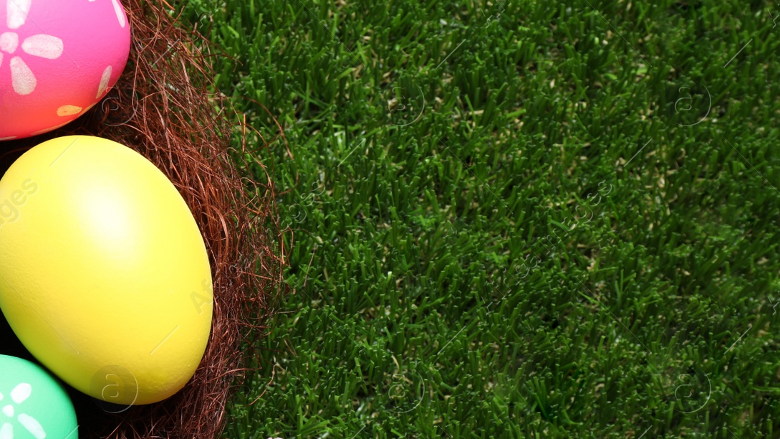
The distance from the yellow easter egg at pixel (100, 268) to the spot at (216, 168) is 5 cm.
The distance from the spot at (452, 315) to the spot at (235, 1) is 10 cm.
Comparing the yellow easter egg at pixel (100, 268) with the spot at (452, 315), the nearer to the camera is the yellow easter egg at pixel (100, 268).
The spot at (235, 1) sits 29 cm from the camera.
Looking through the camera, the spot at (216, 168) is about 27 cm away.
